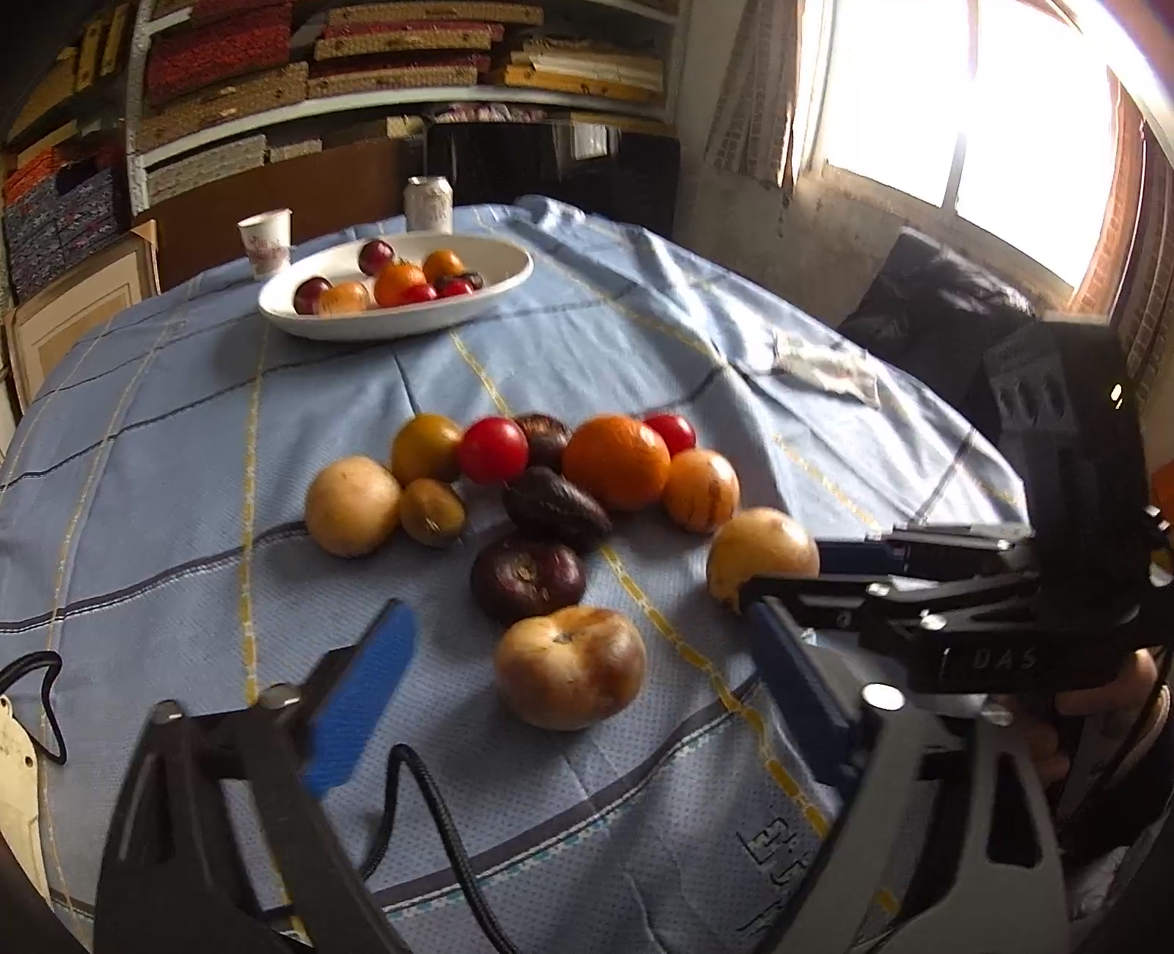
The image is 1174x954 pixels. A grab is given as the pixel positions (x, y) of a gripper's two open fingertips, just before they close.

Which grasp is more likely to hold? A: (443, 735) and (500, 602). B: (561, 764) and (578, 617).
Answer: B

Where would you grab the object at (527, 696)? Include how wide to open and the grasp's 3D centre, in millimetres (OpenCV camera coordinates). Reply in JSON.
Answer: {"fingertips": [[561, 795], [580, 596]], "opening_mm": 77, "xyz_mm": [-3, 64, 134]}

